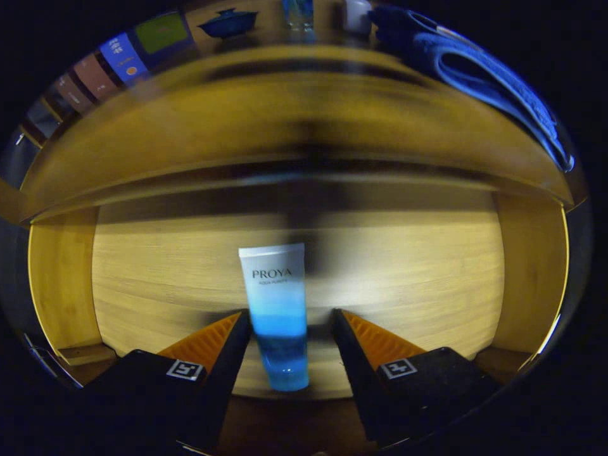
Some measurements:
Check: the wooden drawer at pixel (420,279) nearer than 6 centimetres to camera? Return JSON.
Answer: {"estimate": false}
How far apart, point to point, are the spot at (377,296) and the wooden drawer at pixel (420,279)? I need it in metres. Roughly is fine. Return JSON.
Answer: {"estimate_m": 0.04}
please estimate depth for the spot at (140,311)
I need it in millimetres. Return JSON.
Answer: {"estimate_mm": 131}
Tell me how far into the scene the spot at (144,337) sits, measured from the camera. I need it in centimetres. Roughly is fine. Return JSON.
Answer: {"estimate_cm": 13}
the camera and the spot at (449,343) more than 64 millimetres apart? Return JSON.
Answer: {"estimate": true}
